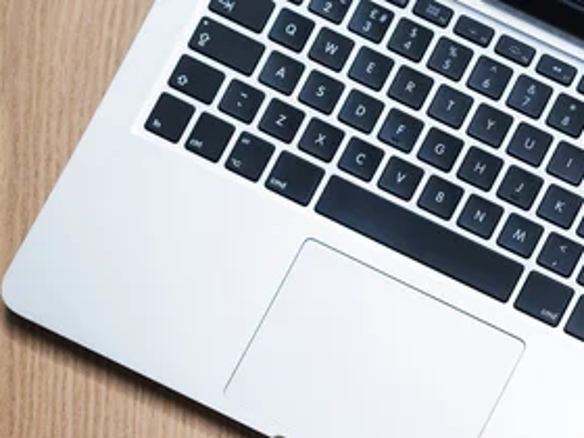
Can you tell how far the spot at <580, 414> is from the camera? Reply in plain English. The spot at <580, 414> lies at roughly 33.2 inches from the camera.
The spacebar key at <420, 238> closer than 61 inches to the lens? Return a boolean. true
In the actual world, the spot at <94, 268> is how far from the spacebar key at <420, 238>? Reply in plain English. The vector from the spot at <94, 268> to the spacebar key at <420, 238> has a length of 5.5 inches.
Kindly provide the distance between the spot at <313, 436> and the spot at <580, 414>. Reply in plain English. Straight-line distance, the spot at <313, 436> to the spot at <580, 414>: 4.4 inches.
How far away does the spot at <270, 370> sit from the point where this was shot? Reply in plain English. The spot at <270, 370> has a depth from the camera of 33.5 inches.
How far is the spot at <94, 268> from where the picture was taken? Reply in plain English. In this image, the depth of the spot at <94, 268> is roughly 33.7 inches.
